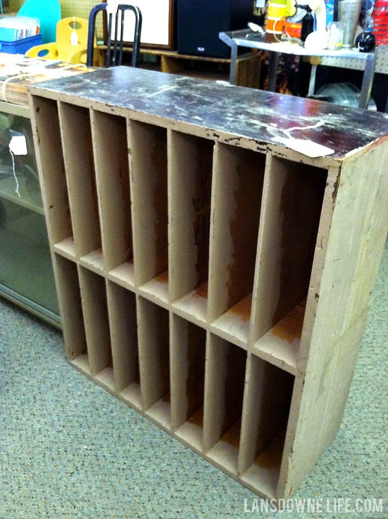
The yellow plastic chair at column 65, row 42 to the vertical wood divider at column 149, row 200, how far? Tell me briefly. About 1.80 meters, straight-line.
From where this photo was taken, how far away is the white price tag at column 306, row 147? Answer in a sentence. The white price tag at column 306, row 147 sits about 1.10 meters away.
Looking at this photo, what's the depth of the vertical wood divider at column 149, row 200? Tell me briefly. Depth: 1.39 meters.
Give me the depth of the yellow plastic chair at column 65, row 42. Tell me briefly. 2.95 meters or so.
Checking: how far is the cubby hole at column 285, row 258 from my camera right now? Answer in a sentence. I'd say 1.28 meters.
